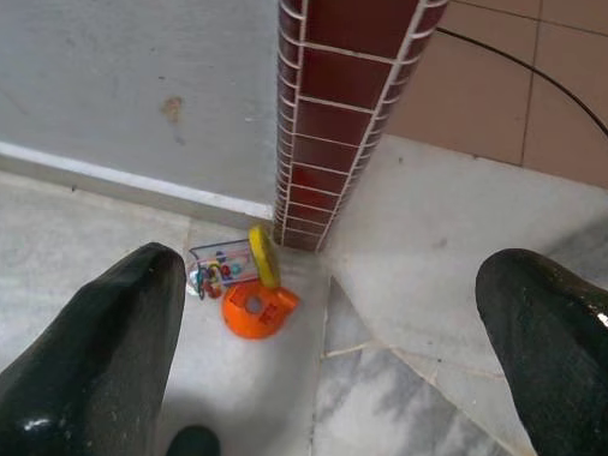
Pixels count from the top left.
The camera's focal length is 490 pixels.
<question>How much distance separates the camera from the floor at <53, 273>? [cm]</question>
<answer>67.2 centimeters</answer>
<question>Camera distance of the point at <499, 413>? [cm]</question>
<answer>67.2 centimeters</answer>
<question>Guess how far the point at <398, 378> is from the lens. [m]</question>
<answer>0.674 meters</answer>
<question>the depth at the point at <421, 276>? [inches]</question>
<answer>28.0 inches</answer>
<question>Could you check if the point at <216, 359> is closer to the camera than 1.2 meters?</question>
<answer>yes</answer>
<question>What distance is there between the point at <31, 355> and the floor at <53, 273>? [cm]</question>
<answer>69.2 centimeters</answer>
